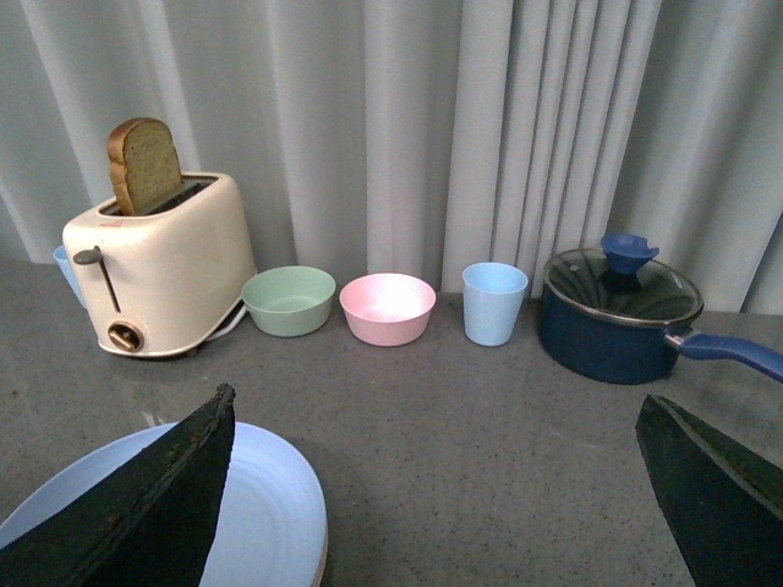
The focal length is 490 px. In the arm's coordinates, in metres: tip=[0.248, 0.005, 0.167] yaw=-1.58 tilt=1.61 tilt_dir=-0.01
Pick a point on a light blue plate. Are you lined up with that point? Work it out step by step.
Light blue plate: pixel (263, 515)
Spot straight below the gripper: below the image
Gap right in the image: about -0.114 m
Gap up in the image: about 0.170 m
Image right, in the arm's axes = (cos(yaw), sin(yaw)) = (cos(-1.58), sin(-1.58)) = (-0.009, -1.000)
Image up, in the arm's axes = (-sin(yaw), cos(yaw)) = (1.000, -0.009)
Move = gap right * image right + gap up * image up = -0.114 * (-0.009, -1.000) + 0.170 * (1.000, -0.009) = (0.171, 0.112) m
New position = tip + move = (0.248, 0.005) + (0.171, 0.112) = (0.419, 0.117) m
Distance to move = sqrt(0.171^2 + 0.112^2) = 0.204 m
Lined up (within 0.02 m)? 0.204 >= 0.02, so no
